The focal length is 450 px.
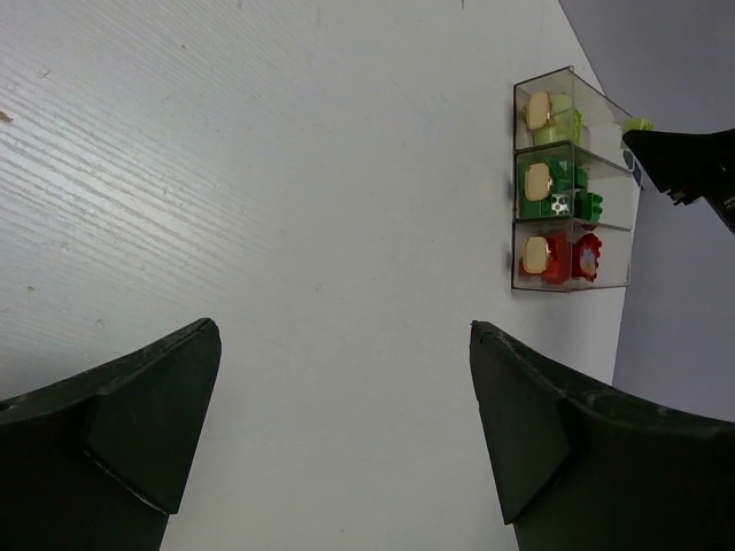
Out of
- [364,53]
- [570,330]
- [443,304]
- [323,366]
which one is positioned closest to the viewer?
[323,366]

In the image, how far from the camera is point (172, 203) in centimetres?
25.6

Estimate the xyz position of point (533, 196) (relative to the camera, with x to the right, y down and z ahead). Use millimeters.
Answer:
(188, -89, 485)

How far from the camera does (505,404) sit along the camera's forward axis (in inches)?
4.39

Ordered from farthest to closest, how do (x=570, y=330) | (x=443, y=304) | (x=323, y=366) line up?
(x=570, y=330) → (x=443, y=304) → (x=323, y=366)

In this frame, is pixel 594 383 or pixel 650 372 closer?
pixel 594 383

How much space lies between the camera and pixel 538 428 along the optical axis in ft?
0.300

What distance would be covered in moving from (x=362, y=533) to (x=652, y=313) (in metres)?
0.707

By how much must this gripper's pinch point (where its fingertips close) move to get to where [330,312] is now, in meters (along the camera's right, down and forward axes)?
(-0.016, 0.008, 0.187)

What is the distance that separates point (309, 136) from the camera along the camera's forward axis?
320 mm

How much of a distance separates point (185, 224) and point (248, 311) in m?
0.067

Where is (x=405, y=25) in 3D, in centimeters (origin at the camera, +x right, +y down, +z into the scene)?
(4.1, -21.9, 38.6)

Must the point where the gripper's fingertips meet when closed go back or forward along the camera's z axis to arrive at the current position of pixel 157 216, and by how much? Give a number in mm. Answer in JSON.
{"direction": "forward", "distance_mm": 102}

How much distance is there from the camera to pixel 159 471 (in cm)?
10.6

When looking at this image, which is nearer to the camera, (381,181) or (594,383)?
(594,383)

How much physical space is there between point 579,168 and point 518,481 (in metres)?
0.554

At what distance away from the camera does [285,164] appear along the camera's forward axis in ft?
1.006

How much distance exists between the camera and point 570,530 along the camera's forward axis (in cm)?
7.9

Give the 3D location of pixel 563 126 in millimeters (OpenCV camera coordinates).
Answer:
(217, -162, 475)

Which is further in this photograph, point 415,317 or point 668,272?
point 668,272

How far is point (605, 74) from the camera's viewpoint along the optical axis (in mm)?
677

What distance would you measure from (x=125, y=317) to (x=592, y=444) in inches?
9.28

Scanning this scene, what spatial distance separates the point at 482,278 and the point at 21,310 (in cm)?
39.5

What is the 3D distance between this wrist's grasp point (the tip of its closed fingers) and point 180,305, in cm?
14.9

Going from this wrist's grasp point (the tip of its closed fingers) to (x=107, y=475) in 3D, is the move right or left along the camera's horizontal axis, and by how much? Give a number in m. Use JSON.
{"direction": "left", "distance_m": 0.043}

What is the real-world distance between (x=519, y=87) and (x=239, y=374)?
0.439 m

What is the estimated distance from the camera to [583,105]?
572 millimetres
